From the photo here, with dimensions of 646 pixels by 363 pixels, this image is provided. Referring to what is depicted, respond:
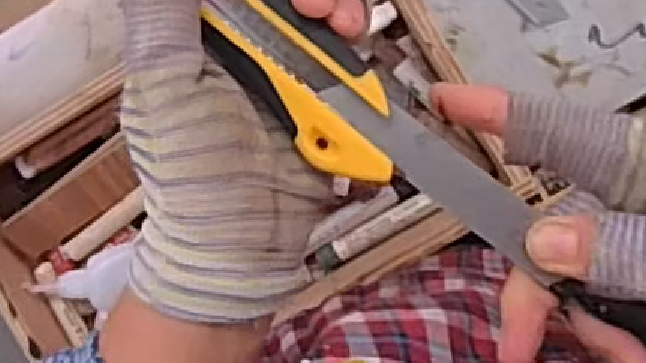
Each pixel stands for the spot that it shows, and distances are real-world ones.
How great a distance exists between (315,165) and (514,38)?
258 mm

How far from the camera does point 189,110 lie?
282 millimetres

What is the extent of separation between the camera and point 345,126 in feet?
1.003

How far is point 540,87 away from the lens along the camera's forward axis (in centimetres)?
53.7

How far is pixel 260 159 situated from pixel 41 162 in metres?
0.253

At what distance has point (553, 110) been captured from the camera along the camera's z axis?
0.308m

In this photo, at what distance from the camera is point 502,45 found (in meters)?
0.531

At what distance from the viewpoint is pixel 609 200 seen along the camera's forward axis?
30.7 centimetres

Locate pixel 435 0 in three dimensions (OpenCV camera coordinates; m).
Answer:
(0.063, -0.104, 0.528)

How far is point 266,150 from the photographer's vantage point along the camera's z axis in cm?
30.1

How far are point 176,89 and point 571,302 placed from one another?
14.9cm

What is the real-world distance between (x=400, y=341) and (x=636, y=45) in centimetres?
29.6

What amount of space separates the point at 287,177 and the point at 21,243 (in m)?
0.273

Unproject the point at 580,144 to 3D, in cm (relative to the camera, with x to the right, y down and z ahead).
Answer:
(8.1, -1.2, 30.4)

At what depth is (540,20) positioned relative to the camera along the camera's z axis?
0.531 m

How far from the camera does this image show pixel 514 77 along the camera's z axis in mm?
535

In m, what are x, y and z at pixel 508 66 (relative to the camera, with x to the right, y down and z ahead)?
(0.104, -0.066, 0.533)
